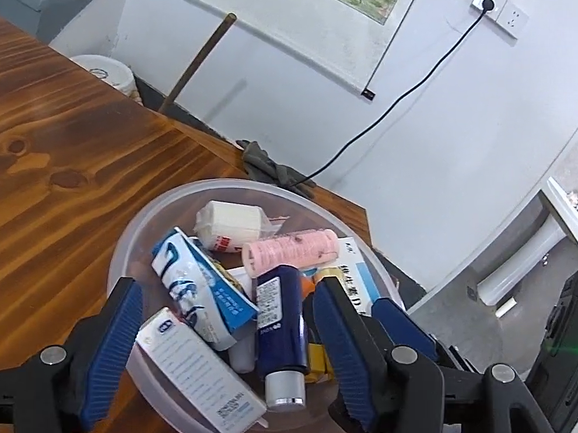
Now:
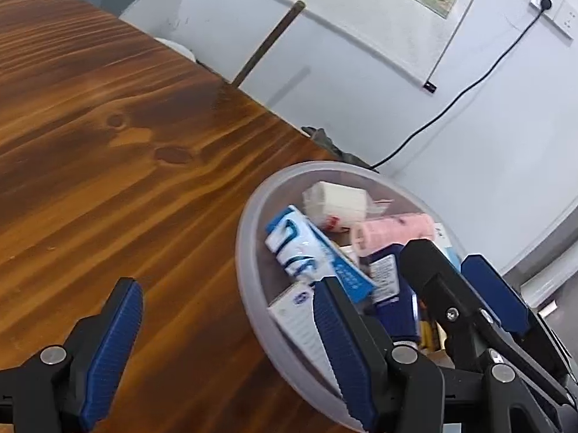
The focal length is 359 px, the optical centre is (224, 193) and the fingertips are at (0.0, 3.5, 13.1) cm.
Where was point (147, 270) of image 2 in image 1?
[31, 295]
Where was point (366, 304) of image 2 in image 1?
[250, 329]
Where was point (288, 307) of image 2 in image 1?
[152, 335]
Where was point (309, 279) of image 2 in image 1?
[189, 304]
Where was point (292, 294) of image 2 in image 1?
[156, 322]
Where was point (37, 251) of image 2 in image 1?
out of view
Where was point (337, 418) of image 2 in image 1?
out of view
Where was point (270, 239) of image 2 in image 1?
[156, 262]
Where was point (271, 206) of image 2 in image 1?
[158, 228]
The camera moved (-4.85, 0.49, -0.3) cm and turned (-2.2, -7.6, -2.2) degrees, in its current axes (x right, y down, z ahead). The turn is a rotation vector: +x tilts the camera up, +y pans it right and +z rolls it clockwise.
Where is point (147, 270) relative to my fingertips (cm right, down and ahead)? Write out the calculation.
Match in image 1: (31, 295)
Lens distortion: too large to triangulate
Depth: about 21.6 cm
Right of the camera: about -4.8 cm
Down from the camera: about 4.8 cm
From the fingertips = (right, down, depth) - fingertips = (-4.8, 4.8, 21.6) - (0.0, 3.5, 13.1) = (-4.8, 1.3, 8.5) cm
Would closing now pinch that exact spot? no
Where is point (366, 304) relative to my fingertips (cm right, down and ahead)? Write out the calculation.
Match in image 1: (250, 329)
Lens distortion: too large to triangulate
Depth: about 19.7 cm
Right of the camera: about 8.6 cm
Down from the camera: about 6.7 cm
From the fingertips = (right, down, depth) - fingertips = (8.6, 6.7, 19.7) - (0.0, 3.5, 13.1) = (8.6, 3.2, 6.6) cm
Would closing now pinch that exact spot? no
